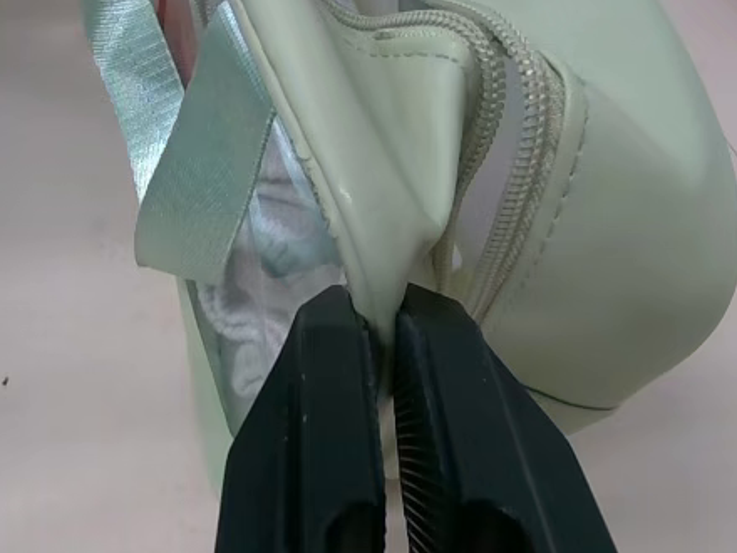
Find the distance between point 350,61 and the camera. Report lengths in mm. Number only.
95
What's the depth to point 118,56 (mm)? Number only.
193
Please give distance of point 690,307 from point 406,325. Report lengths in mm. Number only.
62
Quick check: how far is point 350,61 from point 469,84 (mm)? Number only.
17
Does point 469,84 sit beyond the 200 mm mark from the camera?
No.
